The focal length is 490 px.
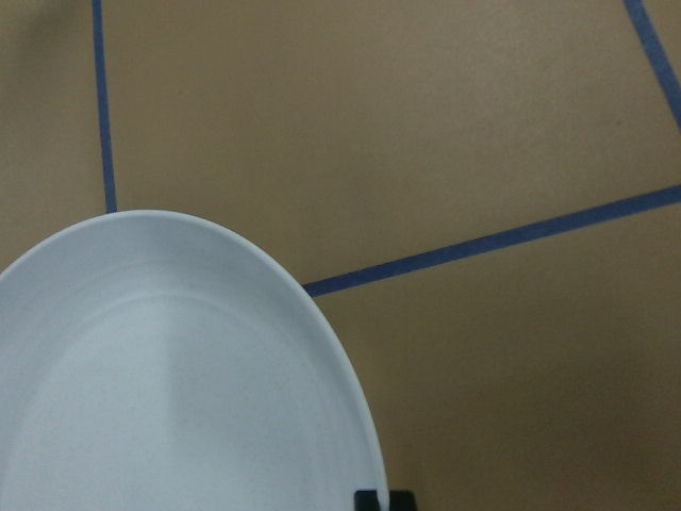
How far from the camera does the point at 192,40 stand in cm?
40.9

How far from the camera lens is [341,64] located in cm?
36.2

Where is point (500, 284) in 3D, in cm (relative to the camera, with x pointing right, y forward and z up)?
(9.6, 29.7, -1.9)

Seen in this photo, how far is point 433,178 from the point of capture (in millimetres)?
323

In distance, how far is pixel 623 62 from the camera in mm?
303

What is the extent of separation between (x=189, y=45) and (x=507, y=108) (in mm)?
262

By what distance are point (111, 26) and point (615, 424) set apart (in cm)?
49.4

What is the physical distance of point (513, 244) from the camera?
29.9 cm

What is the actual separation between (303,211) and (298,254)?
0.031 metres

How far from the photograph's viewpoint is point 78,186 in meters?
0.415

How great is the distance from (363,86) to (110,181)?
0.221 meters

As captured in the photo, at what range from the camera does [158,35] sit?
0.421 m

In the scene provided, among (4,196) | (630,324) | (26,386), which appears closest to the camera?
(26,386)

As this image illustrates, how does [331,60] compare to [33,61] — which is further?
[33,61]

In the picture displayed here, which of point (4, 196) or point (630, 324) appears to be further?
point (4, 196)

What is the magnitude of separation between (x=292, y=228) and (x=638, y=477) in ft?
0.821

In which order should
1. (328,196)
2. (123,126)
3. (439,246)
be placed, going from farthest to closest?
(123,126) > (328,196) > (439,246)

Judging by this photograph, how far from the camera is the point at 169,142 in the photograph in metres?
0.394

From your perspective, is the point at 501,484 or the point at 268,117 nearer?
the point at 501,484

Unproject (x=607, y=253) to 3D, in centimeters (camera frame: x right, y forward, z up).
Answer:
(15.3, 28.3, 0.0)

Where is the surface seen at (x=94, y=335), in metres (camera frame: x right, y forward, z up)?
(-0.115, 0.229, -0.038)

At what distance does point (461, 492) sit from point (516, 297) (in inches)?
4.58

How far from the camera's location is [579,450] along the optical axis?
26.8cm
